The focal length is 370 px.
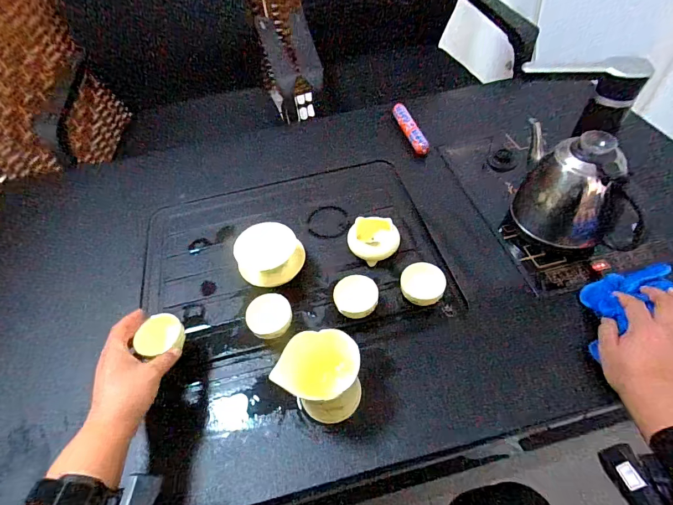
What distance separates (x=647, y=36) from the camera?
0.856 metres

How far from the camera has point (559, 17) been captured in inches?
40.48

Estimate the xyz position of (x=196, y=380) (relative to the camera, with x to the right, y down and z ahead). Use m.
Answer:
(-0.186, 0.170, 0.488)

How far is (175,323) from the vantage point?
0.469 metres

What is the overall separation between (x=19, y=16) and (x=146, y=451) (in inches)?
39.87

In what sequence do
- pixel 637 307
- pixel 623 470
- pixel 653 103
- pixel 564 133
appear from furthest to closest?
1. pixel 653 103
2. pixel 564 133
3. pixel 637 307
4. pixel 623 470

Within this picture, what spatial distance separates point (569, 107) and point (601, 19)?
59.0 cm

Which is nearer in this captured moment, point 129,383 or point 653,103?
point 129,383

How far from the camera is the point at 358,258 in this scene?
1.894 feet

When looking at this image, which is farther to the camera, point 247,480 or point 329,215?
point 329,215

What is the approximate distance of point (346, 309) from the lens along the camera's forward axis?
1.626 feet

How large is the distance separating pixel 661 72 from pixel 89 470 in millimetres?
1247

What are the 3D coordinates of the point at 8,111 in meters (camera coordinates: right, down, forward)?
(-0.787, -0.340, 0.884)

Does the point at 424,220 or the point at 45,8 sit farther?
the point at 45,8

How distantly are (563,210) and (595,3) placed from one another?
31.07 inches

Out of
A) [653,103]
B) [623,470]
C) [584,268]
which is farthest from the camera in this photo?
[653,103]

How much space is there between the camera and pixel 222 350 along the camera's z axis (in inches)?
20.04

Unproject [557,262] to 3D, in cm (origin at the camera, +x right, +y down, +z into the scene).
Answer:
(32.8, 1.4, 54.8)

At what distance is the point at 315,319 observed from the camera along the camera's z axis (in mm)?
529

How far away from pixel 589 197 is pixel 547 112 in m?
0.214

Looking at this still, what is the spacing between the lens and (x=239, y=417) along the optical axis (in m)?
0.453

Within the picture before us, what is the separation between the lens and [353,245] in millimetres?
576

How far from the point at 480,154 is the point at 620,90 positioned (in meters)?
0.227
